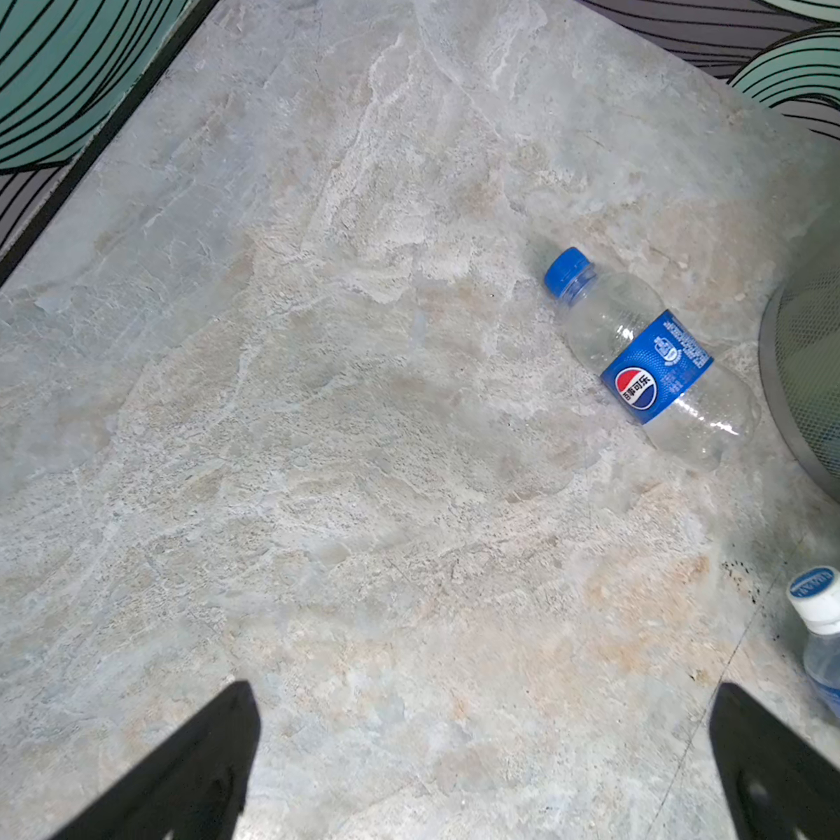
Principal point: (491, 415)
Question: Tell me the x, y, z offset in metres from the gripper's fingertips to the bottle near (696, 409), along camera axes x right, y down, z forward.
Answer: 0.126, -0.063, 0.184

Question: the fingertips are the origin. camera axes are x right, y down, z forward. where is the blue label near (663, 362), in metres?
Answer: 0.107, -0.089, 0.185

